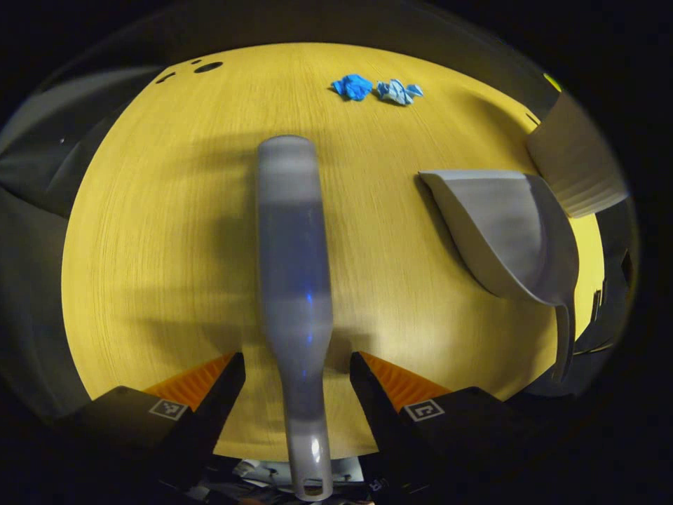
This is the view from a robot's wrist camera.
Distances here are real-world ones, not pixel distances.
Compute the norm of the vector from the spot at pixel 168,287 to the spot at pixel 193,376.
3.3 inches

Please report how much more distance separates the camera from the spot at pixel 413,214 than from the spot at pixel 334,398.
1.7 inches

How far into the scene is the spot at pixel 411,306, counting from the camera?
6.4 inches

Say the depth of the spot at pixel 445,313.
6.5 inches

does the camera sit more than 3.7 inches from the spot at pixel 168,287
Yep

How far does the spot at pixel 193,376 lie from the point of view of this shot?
3.4 inches

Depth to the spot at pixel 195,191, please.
6.0 inches

